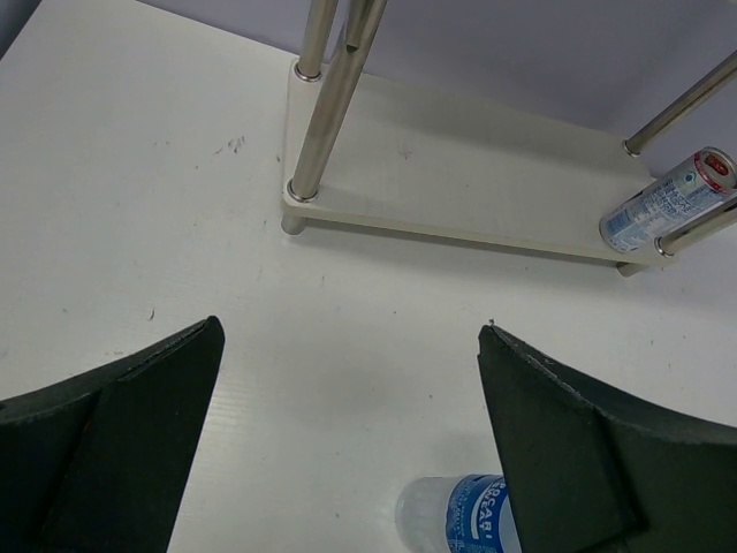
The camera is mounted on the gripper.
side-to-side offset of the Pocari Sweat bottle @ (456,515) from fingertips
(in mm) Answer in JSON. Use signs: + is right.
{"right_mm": 69}
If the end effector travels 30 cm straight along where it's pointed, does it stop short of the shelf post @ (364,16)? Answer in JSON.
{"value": false}
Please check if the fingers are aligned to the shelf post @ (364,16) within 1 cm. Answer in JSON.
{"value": false}
